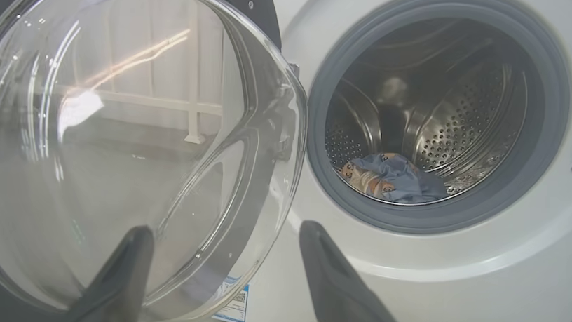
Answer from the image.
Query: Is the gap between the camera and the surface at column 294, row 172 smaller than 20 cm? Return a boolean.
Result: false
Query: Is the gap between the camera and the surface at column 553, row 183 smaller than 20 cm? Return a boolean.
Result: false
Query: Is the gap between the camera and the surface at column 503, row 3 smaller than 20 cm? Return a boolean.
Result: false
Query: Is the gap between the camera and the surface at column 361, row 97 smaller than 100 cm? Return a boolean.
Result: true
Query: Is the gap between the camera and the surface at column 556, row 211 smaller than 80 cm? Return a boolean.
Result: true
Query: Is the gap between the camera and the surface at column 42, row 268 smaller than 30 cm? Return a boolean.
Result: true
